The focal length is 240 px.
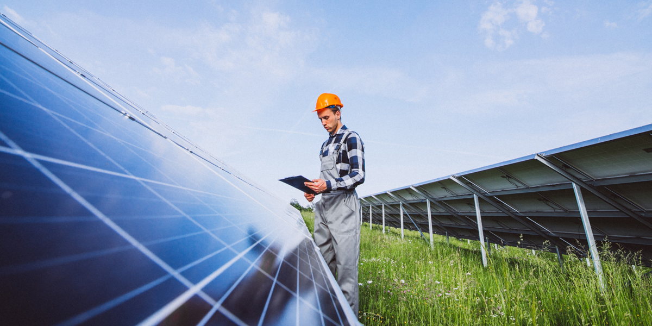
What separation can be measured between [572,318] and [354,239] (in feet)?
9.96

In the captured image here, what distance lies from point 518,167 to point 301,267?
6.11m

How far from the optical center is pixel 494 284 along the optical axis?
14.1 feet

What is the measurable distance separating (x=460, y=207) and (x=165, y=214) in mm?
10868

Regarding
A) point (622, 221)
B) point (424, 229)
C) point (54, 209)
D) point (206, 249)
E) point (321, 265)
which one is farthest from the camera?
point (424, 229)

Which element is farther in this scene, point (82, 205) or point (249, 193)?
point (249, 193)

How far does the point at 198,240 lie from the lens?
2.53 ft

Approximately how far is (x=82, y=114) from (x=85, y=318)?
1.30m

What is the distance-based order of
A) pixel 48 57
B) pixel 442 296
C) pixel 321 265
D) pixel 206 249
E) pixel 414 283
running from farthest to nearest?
pixel 414 283 > pixel 442 296 > pixel 48 57 > pixel 321 265 > pixel 206 249

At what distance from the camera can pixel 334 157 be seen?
2.85 m

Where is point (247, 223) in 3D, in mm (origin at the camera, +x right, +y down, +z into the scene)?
(-502, 388, 1553)

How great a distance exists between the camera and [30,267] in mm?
339

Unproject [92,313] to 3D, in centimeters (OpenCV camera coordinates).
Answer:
(-33, 21, 34)

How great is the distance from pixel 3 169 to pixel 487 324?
361 cm

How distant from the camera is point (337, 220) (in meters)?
2.54

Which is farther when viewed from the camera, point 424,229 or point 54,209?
point 424,229

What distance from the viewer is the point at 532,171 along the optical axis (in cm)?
539

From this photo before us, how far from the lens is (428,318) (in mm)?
2725

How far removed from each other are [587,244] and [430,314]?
25.6 feet

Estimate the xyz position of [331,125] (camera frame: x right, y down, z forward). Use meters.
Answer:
(0.07, -0.46, 2.97)

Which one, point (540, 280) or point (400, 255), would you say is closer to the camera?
point (540, 280)

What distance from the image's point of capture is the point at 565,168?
15.5 ft

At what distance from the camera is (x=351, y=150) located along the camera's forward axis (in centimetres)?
271
